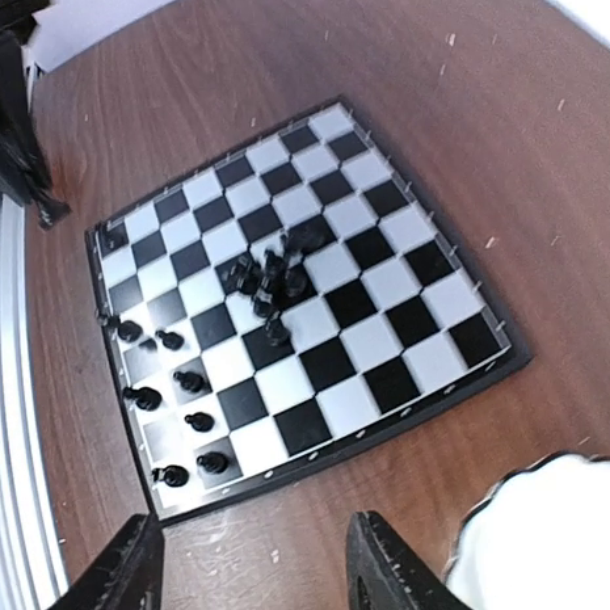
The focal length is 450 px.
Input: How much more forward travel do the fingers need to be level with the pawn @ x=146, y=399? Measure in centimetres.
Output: 19.6 centimetres
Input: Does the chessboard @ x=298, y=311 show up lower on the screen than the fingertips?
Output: no
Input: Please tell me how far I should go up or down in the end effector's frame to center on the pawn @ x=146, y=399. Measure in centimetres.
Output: down 10.7 centimetres
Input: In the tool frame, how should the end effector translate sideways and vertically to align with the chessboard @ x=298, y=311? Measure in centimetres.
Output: right 3.3 centimetres / down 4.6 centimetres
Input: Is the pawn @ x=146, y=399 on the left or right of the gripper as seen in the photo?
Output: left
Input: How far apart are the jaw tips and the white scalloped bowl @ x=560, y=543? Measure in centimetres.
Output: 23.9 centimetres
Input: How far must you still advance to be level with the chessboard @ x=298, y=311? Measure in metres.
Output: 0.219 metres
